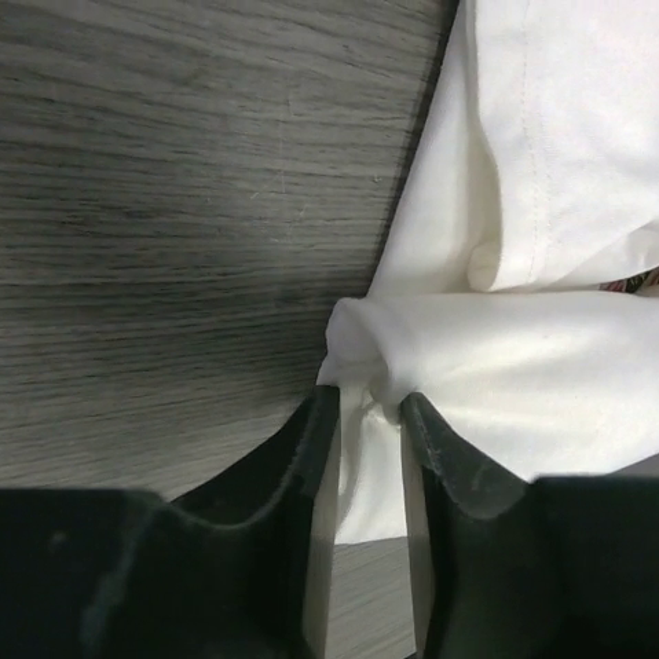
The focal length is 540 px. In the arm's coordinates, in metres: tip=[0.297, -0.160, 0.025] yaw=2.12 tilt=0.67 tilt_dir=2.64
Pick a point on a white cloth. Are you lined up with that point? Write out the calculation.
White cloth: at (610, 141)
Going straight down, the gripper lands at: (369, 399)
Offset right in the picture ≈ 0.081 m
Offset up in the picture ≈ 0.059 m
Picture right, in the arm's axes = (cos(yaw), sin(yaw)) = (cos(2.12), sin(2.12)) = (-0.522, 0.853)
Picture up, in the arm's axes = (-sin(yaw), cos(yaw)) = (-0.853, -0.522)
Move = offset right × picture right + offset up × picture up = 0.081 × (-0.522, 0.853) + 0.059 × (-0.853, -0.522) = (-0.093, 0.038) m
New position = tip + move = (0.297, -0.160) + (-0.093, 0.038) = (0.204, -0.122) m
Distance to move = √((-0.093)² + 0.038²) = 0.100 m
Lined up (within 0.02 m)? 0.100 ≥ 0.02, so no
